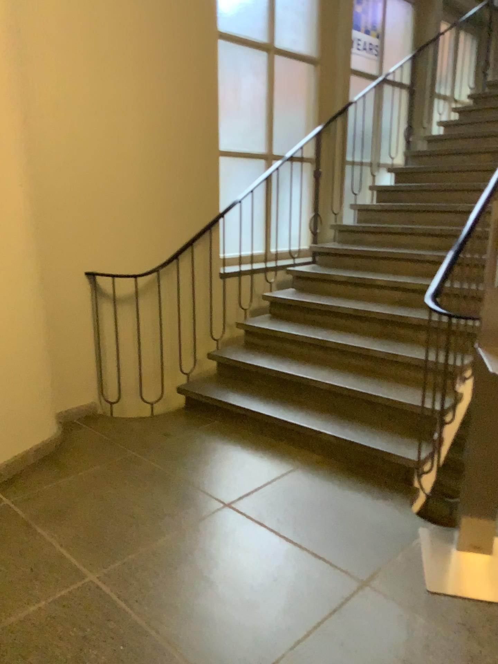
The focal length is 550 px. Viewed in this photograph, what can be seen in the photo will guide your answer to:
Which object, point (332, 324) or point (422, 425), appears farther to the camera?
point (332, 324)

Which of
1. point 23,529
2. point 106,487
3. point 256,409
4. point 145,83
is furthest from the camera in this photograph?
point 145,83

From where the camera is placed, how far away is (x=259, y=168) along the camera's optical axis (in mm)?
4539

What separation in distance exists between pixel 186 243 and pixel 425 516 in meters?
2.24

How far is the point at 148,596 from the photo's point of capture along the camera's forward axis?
6.19 feet

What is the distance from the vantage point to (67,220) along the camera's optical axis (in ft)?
10.4

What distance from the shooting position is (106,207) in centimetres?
335

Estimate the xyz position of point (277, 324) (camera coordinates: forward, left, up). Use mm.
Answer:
(3926, -212, 3)

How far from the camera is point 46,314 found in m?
3.10

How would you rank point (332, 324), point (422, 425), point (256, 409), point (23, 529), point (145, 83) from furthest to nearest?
point (332, 324) → point (145, 83) → point (256, 409) → point (422, 425) → point (23, 529)

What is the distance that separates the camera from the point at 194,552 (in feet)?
6.99

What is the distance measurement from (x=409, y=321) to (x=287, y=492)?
156cm

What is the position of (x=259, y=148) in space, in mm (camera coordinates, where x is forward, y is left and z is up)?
(4512, -94, 1461)

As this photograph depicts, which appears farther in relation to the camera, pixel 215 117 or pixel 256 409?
pixel 215 117

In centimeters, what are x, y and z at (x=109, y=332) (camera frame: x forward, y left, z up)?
(349, 89, -5)

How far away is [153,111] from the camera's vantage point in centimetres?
348

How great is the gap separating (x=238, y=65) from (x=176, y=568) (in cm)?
360

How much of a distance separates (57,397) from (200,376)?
37.0 inches

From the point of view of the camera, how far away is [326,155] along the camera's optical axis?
15.5 ft

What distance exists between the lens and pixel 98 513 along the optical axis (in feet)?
7.81

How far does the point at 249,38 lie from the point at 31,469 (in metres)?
3.50

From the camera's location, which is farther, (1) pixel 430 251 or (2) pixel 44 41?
(1) pixel 430 251

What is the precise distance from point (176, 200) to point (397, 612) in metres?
2.81
